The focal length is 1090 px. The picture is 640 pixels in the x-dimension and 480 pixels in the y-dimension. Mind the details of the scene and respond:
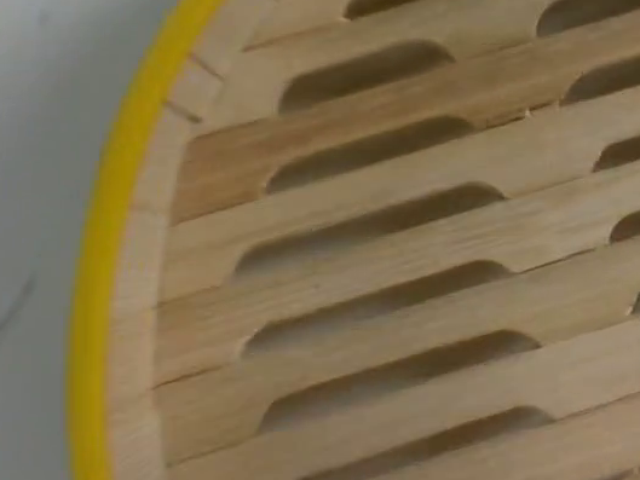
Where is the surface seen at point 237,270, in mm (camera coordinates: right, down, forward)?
(-16, 6, 226)

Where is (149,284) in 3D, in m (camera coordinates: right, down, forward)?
(-0.033, 0.009, 0.219)

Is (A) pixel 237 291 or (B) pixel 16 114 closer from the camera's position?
(A) pixel 237 291

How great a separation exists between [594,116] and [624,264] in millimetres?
32

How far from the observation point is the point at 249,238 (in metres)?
0.222

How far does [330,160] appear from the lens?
0.745 feet

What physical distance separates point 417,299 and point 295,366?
0.028 meters

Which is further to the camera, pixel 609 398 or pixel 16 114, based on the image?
pixel 16 114

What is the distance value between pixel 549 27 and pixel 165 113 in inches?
3.24

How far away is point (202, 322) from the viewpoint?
22.2 cm

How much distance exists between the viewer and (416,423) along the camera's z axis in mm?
217

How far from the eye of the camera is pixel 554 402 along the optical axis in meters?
0.215

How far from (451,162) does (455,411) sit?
50 millimetres

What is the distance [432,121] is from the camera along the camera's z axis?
0.226m

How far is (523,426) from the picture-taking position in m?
0.217

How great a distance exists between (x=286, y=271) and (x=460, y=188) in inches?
1.55

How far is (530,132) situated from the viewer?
0.223m

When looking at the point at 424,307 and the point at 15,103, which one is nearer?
the point at 424,307

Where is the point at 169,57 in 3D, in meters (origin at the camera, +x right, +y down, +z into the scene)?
(-0.028, -0.034, 0.206)

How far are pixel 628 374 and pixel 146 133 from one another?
0.342ft

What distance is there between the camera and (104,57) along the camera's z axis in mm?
262
